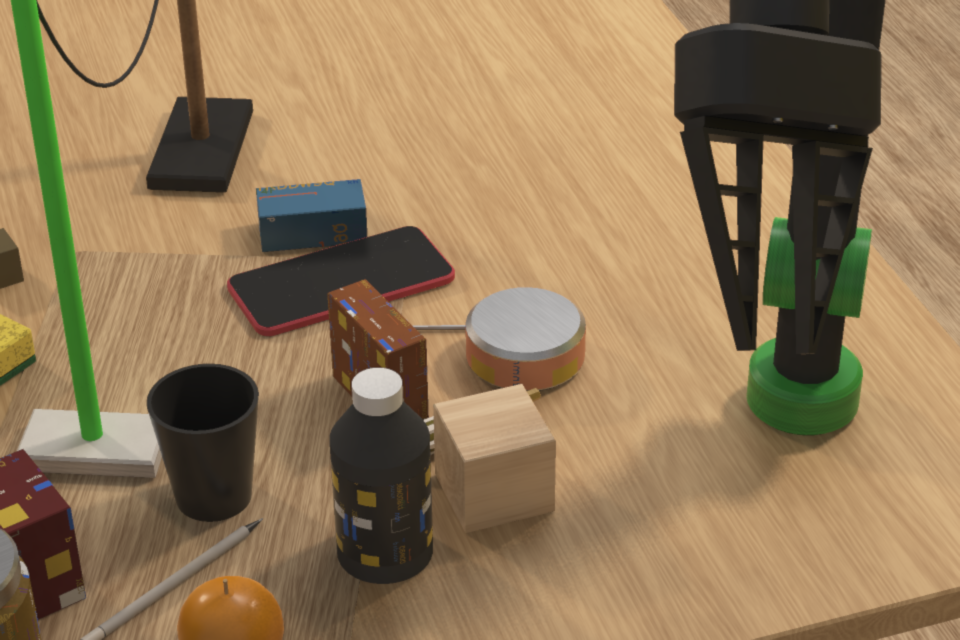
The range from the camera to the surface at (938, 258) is 2.68m.
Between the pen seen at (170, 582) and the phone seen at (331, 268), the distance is 0.34m.
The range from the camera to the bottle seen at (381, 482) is 1.22m.
